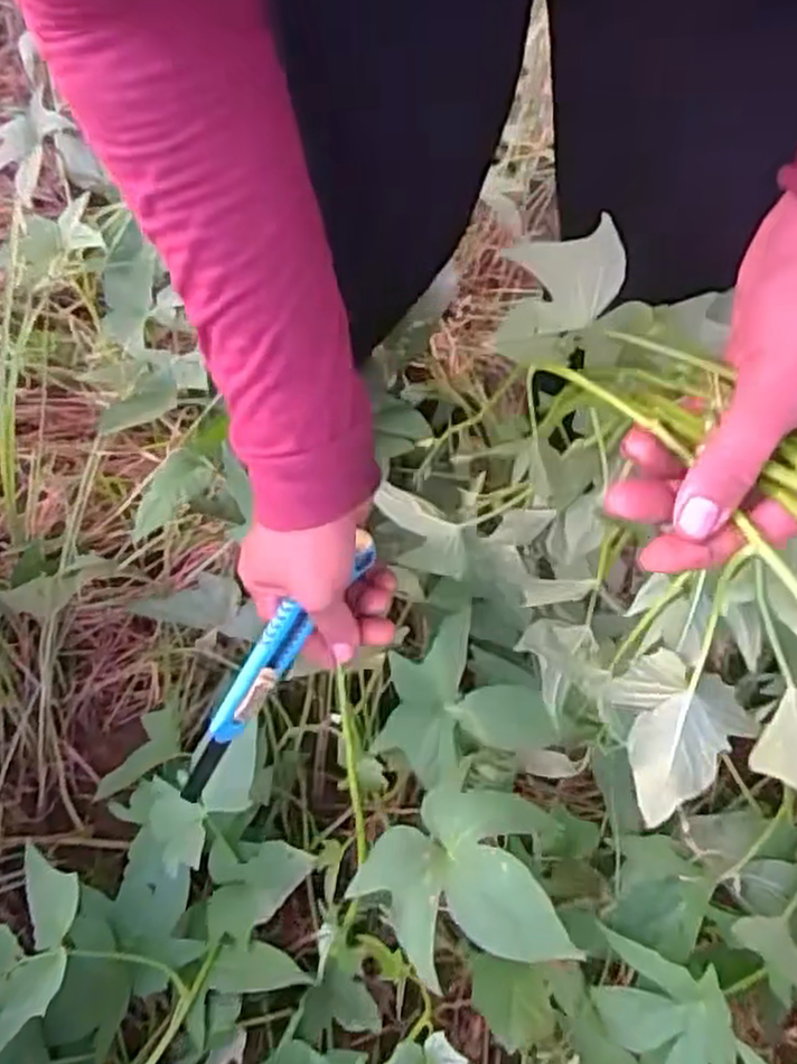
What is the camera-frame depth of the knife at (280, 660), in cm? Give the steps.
Edge pixels: (371, 537), (181, 790)
Physical span across the view ≈ 18.6 cm
Span in pixels = √((371 − 181)² + (790 − 537)²) = 316 px
Focal length ≈ 850 px
Depth = focal length × physical span ÷ span in pixels = 850 × 18.6 ÷ 316 = 50.0 cm
